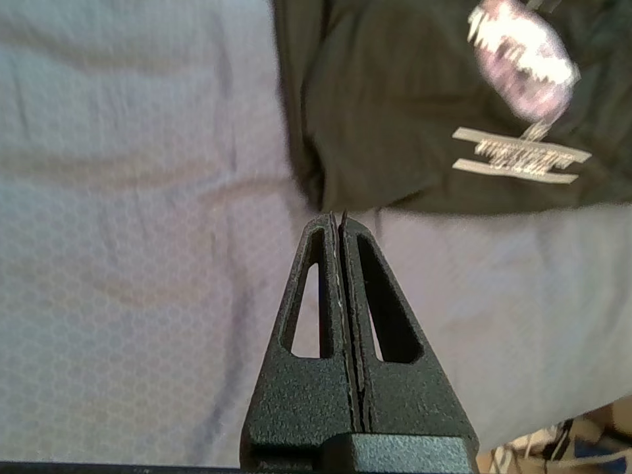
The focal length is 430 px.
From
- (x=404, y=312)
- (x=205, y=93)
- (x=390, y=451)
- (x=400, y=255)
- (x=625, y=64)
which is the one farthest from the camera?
(x=625, y=64)

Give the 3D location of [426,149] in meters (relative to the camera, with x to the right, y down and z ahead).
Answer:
(0.087, -0.069, 0.342)

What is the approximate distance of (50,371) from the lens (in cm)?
20.3

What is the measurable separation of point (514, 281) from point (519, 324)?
41mm

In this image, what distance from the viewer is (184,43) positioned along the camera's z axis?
0.806 feet

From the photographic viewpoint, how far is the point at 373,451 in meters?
0.065

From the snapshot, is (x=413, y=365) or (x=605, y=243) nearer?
(x=413, y=365)

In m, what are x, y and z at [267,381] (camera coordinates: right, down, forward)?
(-0.009, 0.026, 0.076)

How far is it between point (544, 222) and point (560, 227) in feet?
0.090

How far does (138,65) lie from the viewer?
0.232m

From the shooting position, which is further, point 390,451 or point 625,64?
point 625,64

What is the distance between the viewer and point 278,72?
278mm

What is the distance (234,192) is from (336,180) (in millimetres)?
71

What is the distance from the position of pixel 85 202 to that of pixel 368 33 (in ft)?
0.719

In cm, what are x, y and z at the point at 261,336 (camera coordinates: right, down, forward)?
(-3.5, 6.2, 26.5)

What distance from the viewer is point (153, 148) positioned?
23.4 centimetres

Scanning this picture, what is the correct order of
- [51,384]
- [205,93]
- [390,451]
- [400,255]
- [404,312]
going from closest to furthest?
1. [390,451]
2. [404,312]
3. [51,384]
4. [205,93]
5. [400,255]

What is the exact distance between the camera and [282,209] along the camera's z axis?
0.911 feet

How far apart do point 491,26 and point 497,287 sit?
0.225 metres

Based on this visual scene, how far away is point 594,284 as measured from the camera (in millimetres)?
468

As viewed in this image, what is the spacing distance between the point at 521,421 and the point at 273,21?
422 millimetres

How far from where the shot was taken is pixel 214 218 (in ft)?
0.830

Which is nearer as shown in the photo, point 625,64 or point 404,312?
point 404,312
